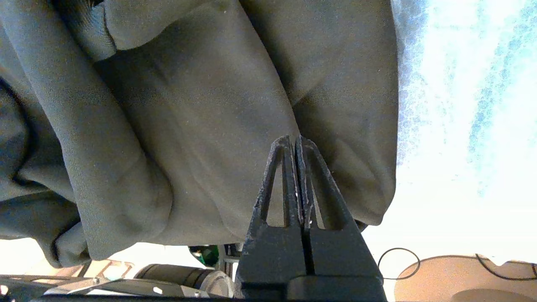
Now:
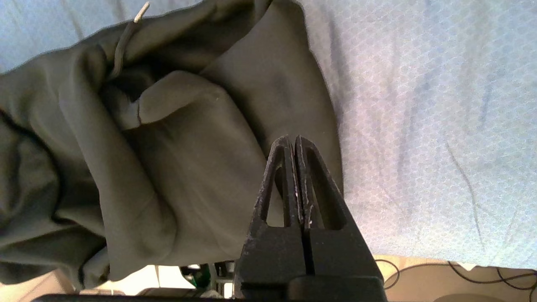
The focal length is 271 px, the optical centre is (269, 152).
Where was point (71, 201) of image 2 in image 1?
[41, 160]
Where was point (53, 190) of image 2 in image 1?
[19, 144]
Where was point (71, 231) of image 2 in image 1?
[45, 197]
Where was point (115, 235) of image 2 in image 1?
[88, 204]
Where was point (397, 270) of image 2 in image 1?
[418, 259]
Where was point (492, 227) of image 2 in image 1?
out of view
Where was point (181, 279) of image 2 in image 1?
[190, 255]
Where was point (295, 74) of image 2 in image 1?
out of view
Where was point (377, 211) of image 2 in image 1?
[432, 191]
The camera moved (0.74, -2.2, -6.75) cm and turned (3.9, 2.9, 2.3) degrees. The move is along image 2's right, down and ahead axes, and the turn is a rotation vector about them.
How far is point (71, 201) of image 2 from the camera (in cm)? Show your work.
In image 1: (41, 160)
Lens distortion: small
With the camera's turn undone = (41, 160) rotated by (-3.9, -2.9, -2.3) degrees = (16, 189)
Parallax in x = 16 - 71 = -55 px
Pixels from centre = 16 - 269 = -253 px
Depth = (focal length · move right - pixels from centre · move ahead) / parallax = (271 · 0.74 - (-253) · (-6.75)) / (-55) = (200.54 - 1707.75) / (-55) = -1507.21 / (-55) = 27.4 cm
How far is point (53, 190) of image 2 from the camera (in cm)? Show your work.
In image 1: (19, 144)
Lens distortion: small
With the camera's turn undone = (19, 144) rotated by (-3.9, -2.9, -2.3) degrees = (-8, 173)
Parallax in x = -8 - 53 = -61 px
Pixels from centre = -8 - 269 = -277 px
Depth = (focal length · move right - pixels from centre · move ahead) / parallax = (271 · 0.74 - (-277) · (-6.75)) / (-61) = (200.54 - 1869.75) / (-61) = -1669.21 / (-61) = 27.4 cm
